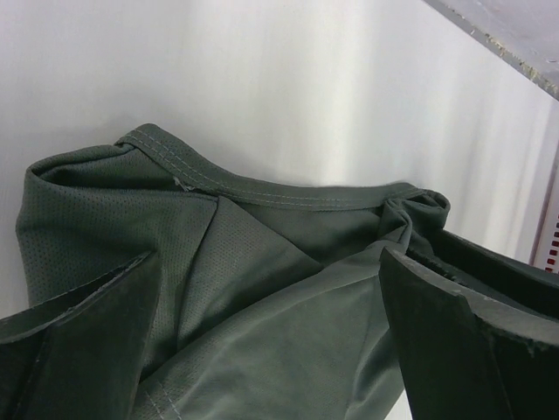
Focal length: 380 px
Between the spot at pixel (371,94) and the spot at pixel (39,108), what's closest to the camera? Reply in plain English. The spot at pixel (39,108), by the look of it.
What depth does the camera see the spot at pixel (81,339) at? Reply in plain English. Depth: 8.5 cm.
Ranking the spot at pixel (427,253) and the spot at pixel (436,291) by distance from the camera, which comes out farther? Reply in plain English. It would be the spot at pixel (427,253).
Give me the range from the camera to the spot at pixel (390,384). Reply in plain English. Maybe 24.0 cm.
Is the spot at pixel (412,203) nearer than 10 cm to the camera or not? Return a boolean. False
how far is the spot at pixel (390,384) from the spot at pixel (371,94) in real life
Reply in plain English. Around 17.9 cm.
